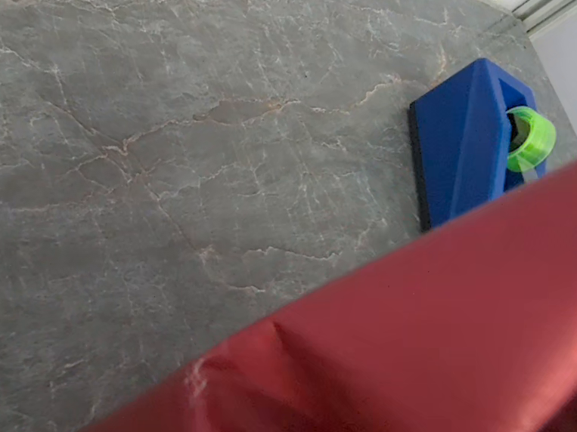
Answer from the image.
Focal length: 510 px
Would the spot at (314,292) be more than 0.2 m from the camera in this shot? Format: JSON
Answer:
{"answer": false}
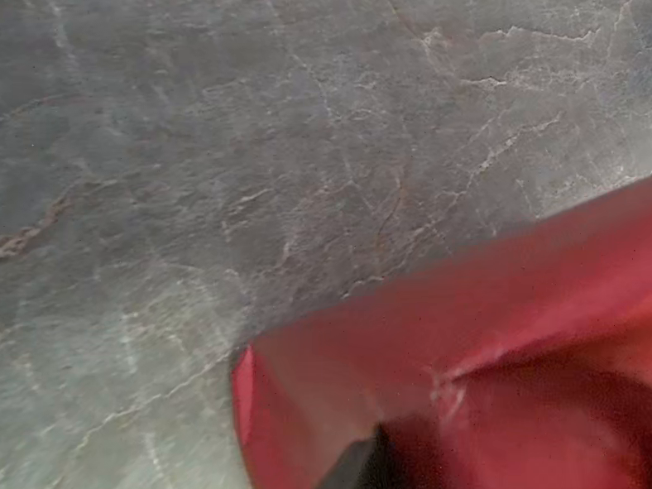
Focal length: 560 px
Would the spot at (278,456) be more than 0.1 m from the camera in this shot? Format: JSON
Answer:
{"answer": true}
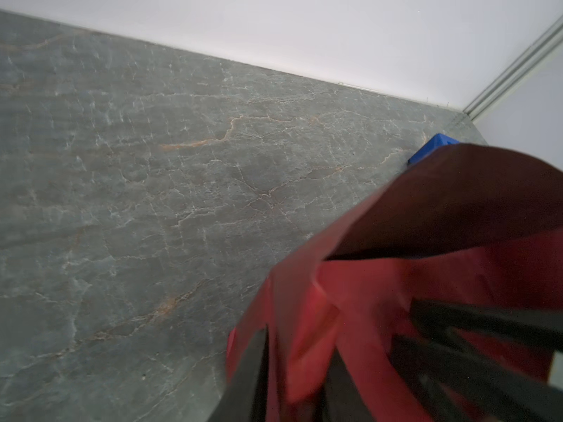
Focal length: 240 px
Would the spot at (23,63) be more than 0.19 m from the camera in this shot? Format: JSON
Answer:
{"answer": true}
